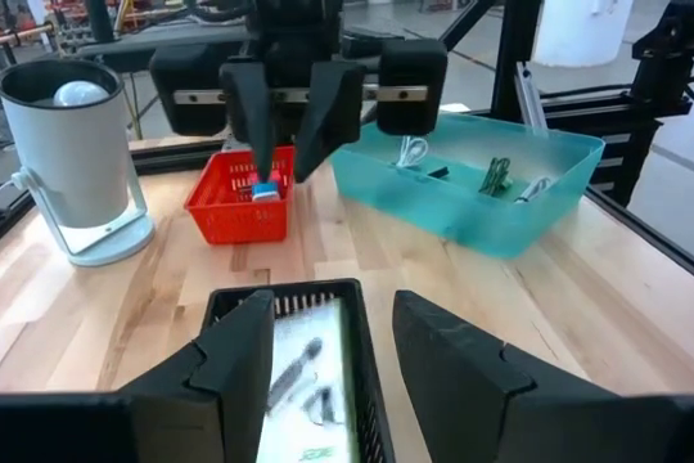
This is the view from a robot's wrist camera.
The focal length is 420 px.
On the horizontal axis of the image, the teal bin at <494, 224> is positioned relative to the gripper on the right.
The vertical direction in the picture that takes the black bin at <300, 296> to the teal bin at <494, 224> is up.
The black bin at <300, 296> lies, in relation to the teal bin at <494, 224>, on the left side of it in the image.
